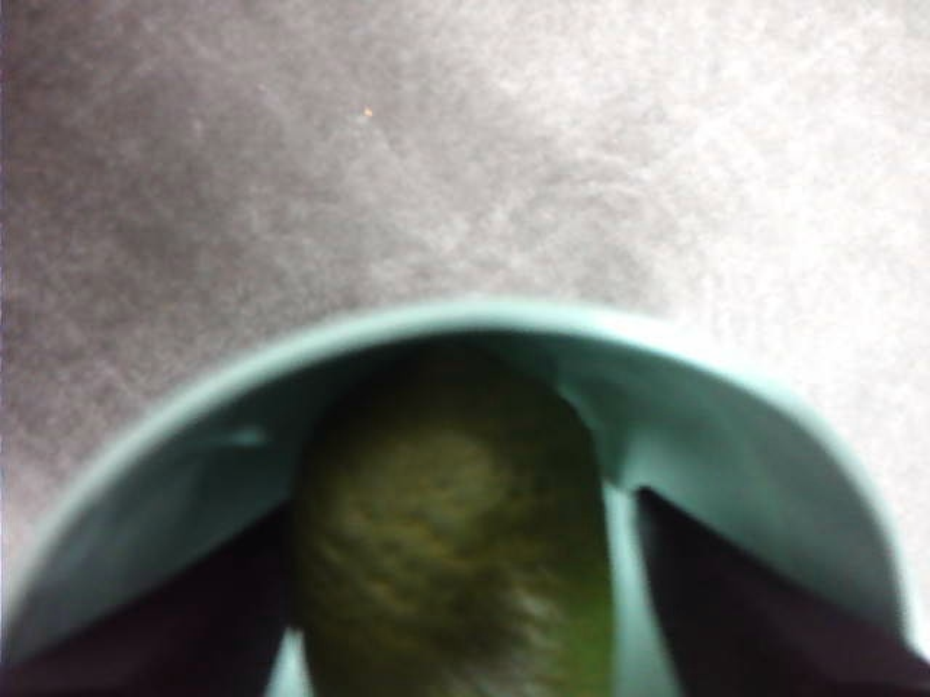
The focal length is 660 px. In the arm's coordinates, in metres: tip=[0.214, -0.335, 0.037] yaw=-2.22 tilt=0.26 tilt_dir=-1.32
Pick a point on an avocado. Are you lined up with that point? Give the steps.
Avocado: pixel (451, 539)
Where the gripper would land: (481, 507)
Offset right in the image ≈ -0.010 m
Offset up in the image ≈ 0.011 m, ignoring height (the point only appears below the landing spot because of the viewpoint)
Image right, in the arm's axes = (cos(yaw), sin(yaw)) = (cos(-2.22), sin(-2.22)) = (-0.605, -0.797)
Image up, in the arm's axes = (-sin(yaw), cos(yaw)) = (0.797, -0.605)
Move = offset right × image right + offset up × image up = -0.010 × (-0.605, -0.797) + 0.011 × (0.797, -0.605) = (0.015, 0.001) m
Target = tip + move = (0.214, -0.335) + (0.015, 0.001) = (0.229, -0.334) m
Distance to move = √(0.015² + 0.001²) = 0.015 m
Lined up (within 0.02 m)? 0.015 < 0.02, so yes
